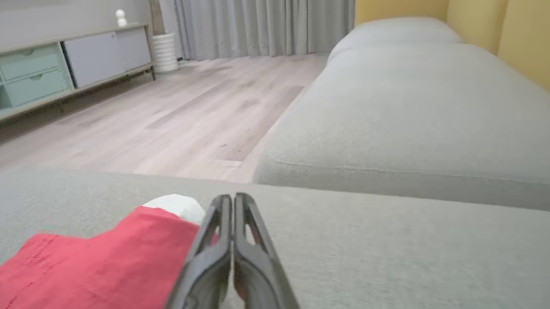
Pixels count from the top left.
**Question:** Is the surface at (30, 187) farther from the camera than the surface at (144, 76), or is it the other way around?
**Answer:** surface at (144, 76)

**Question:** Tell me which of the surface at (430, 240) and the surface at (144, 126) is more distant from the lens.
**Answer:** surface at (144, 126)

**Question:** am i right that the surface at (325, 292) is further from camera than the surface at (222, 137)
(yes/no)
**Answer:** no

